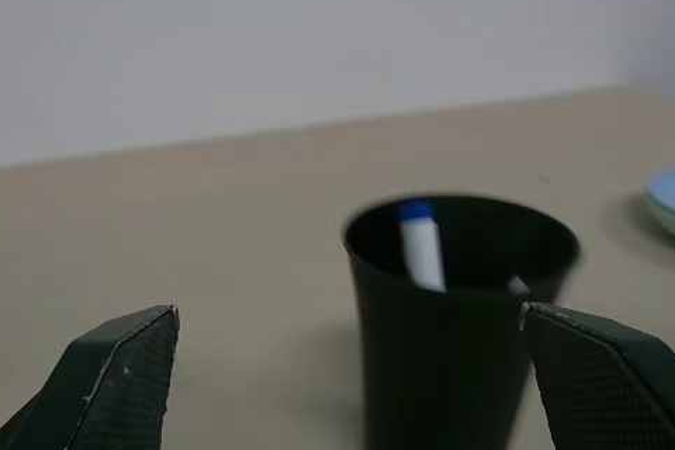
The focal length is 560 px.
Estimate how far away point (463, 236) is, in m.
0.226
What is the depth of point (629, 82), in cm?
84.1
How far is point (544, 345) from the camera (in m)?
0.096
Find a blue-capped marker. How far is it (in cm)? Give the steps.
Location: (421, 242)
Edges: (403, 249), (441, 244)
Apparent size = sqrt((441 - 403)^2 + (249 - 244)^2) = 38 px
True size ≈ 1.5 cm
Distance from the camera = focal length * true size / apparent size = 560 * 1.5 / 38 = 22.1 cm
